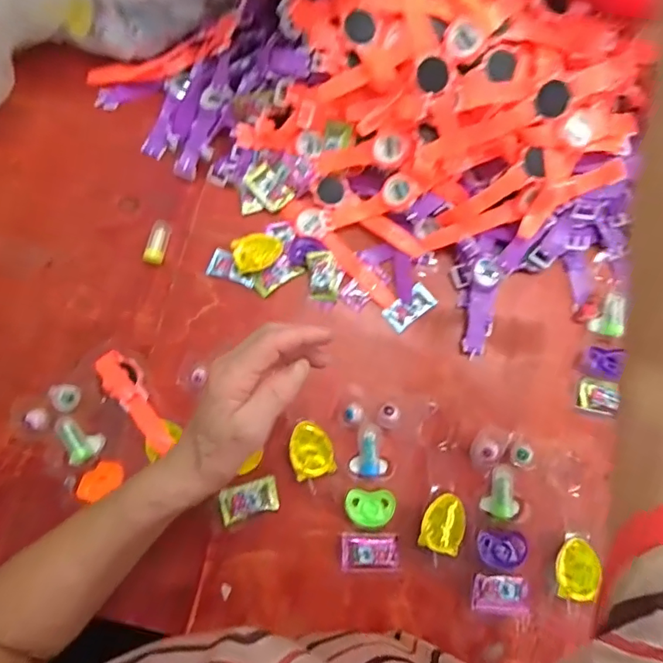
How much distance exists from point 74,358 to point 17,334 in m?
0.071

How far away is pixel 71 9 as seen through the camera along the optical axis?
511 mm

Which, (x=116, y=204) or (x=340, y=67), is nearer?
(x=340, y=67)

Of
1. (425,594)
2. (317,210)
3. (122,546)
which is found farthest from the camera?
(317,210)

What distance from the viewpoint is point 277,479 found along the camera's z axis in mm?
452

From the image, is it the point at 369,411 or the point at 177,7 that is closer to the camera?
the point at 369,411

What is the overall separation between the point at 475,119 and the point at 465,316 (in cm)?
19.4

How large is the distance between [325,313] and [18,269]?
0.339m

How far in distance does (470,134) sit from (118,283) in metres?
0.398

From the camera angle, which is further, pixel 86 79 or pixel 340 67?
pixel 86 79

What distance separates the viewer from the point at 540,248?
19.71 inches

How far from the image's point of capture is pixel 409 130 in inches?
18.56

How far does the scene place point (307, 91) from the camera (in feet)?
1.610

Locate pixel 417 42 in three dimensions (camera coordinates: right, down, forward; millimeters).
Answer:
(80, -271, 436)

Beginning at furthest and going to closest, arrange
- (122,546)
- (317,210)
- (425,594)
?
(317,210), (425,594), (122,546)

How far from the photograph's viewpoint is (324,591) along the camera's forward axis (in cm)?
44.2

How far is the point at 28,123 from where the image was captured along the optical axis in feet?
1.748

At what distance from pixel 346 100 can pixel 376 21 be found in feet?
0.250

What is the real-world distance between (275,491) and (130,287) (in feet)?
0.872

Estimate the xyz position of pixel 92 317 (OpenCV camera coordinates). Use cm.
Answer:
(-25.3, -1.5, 49.3)

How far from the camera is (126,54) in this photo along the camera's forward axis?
535 millimetres

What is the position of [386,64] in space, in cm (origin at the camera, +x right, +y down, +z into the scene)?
(5.3, -25.7, 44.8)

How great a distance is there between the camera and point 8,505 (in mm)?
457
